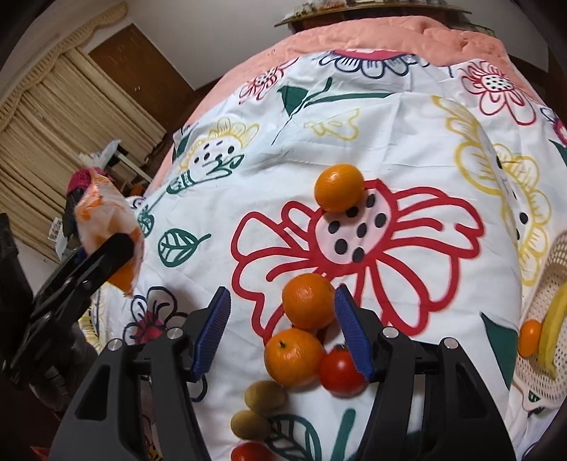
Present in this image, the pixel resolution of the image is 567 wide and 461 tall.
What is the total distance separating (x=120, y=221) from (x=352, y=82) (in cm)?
37.1

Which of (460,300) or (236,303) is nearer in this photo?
(460,300)

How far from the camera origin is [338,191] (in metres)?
0.17

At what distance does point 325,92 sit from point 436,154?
24.3cm

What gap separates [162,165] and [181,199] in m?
0.81

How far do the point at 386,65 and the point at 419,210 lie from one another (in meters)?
0.31

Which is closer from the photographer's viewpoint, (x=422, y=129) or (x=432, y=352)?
(x=432, y=352)

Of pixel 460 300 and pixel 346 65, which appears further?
pixel 346 65

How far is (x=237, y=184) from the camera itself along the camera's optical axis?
236mm

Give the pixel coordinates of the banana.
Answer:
(556, 326)

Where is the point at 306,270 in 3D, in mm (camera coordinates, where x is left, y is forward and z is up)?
(-19, 168, -29)

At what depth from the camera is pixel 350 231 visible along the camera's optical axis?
169 millimetres

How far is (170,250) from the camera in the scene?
0.21 metres

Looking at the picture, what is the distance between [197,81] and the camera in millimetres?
2968

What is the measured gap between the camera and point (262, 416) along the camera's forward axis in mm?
113

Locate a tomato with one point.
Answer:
(250,453)

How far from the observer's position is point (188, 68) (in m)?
2.71

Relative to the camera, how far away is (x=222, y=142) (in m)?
0.48

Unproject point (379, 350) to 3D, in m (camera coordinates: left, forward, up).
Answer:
(-0.037, 0.068, -0.044)
